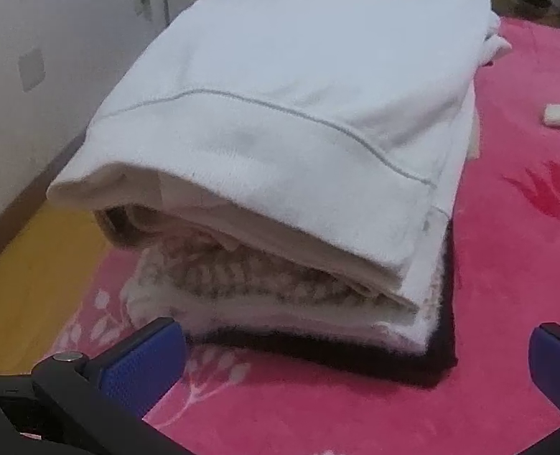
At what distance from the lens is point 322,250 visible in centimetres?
26.4

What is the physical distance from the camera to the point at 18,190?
1.144 metres

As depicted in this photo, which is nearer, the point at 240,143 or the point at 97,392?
the point at 97,392

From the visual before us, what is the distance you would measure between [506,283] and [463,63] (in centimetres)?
16.6

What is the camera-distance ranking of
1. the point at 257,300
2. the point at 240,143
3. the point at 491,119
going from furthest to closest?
the point at 491,119 → the point at 257,300 → the point at 240,143

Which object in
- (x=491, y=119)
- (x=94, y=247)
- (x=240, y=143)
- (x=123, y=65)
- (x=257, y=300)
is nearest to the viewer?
(x=240, y=143)

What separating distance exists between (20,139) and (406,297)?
43.19 inches

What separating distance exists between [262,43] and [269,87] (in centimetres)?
6.1

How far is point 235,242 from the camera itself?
1.023 feet

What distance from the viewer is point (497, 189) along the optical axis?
46.0 cm

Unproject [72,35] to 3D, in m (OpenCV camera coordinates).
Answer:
(-0.518, -0.453, 1.188)

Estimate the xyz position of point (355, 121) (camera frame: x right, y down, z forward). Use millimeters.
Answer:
(37, -53, 264)

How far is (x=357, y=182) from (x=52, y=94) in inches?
44.42

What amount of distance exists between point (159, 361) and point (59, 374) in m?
0.036

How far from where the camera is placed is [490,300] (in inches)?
14.21

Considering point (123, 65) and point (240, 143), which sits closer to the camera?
point (240, 143)

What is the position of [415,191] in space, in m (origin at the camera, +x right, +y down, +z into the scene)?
(0.071, -0.019, 0.278)

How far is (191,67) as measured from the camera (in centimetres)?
28.5

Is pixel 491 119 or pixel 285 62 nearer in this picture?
pixel 285 62

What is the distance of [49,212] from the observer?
47.72 inches

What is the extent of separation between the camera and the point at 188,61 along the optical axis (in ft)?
0.965

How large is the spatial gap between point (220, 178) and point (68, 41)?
1139mm

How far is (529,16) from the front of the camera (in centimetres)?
200.6
